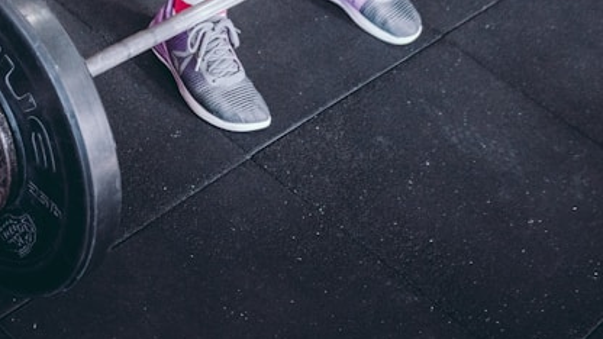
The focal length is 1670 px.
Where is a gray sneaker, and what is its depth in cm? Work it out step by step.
Position in the image: (213, 74)
Opposite edges: (163, 6), (252, 129)
Size in pixels = √((252 − 163)² + (129 − 6)²) = 152 px
Actual size ≈ 23.6 cm
Depth = focal length × actual size / size in pixels = 1670 × 23.6 / 152 = 259.3 cm
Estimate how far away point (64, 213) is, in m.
2.043
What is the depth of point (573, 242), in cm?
247.9
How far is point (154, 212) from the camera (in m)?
2.425
